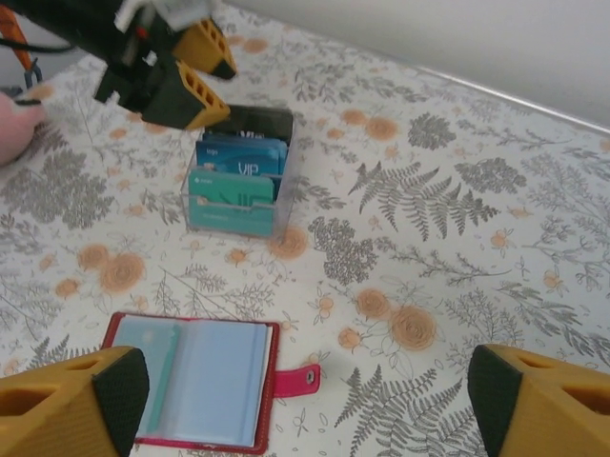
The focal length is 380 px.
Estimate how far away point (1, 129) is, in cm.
43.4
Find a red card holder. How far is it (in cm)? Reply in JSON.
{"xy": [301, 381], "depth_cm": 29.9}
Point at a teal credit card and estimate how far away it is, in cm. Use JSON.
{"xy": [214, 190], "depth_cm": 37.9}
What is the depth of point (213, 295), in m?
0.36
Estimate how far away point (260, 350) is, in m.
0.32
